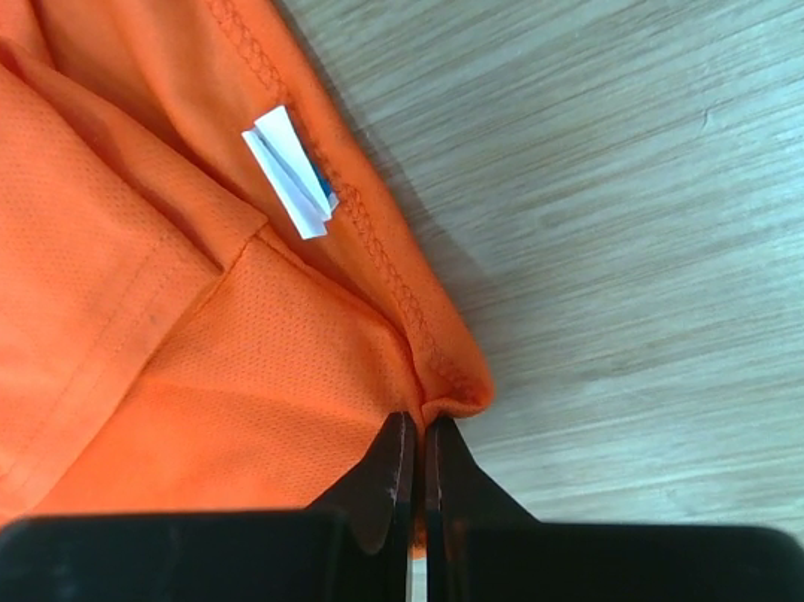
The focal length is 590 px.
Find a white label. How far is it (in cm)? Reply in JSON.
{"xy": [290, 172], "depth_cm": 13.2}
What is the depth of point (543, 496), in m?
0.166
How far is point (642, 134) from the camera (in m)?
0.116
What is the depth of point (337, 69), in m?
0.124
